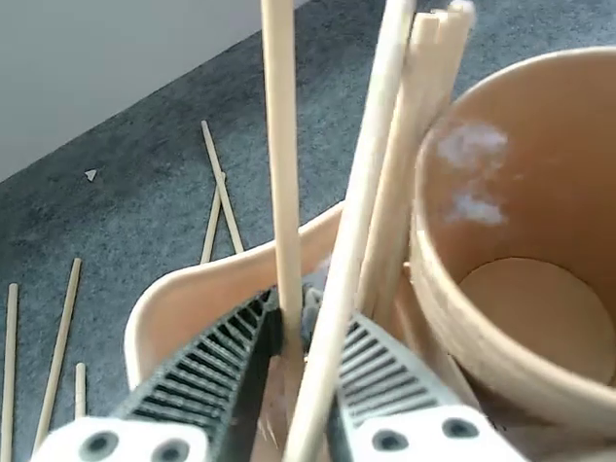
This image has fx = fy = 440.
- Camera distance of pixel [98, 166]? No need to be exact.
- 36 centimeters
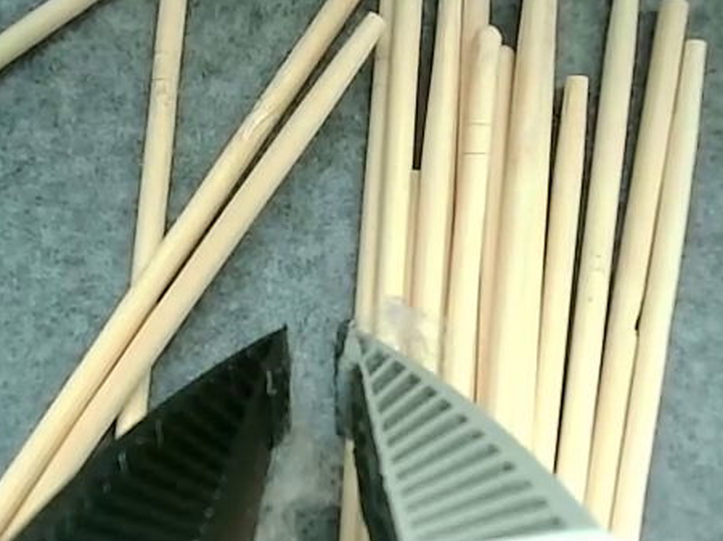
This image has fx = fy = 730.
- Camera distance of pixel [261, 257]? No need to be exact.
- 14 centimeters
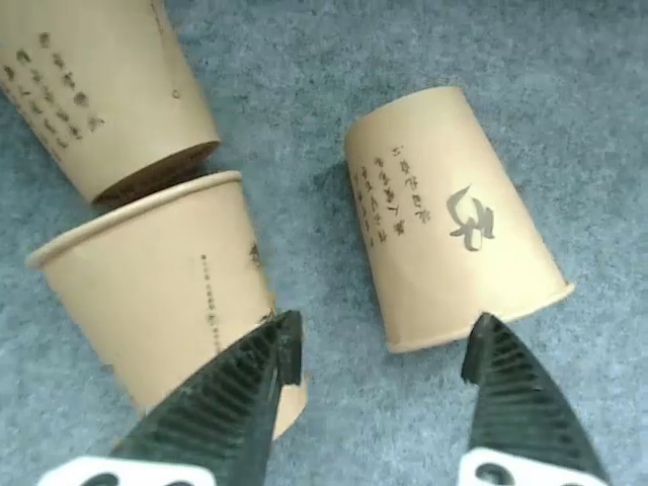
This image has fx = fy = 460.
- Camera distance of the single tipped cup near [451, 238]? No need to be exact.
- 16 centimeters
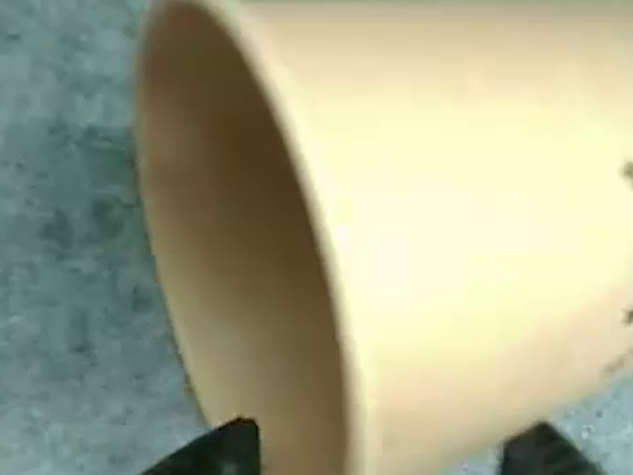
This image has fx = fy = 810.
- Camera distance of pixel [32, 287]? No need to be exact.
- 14 centimeters
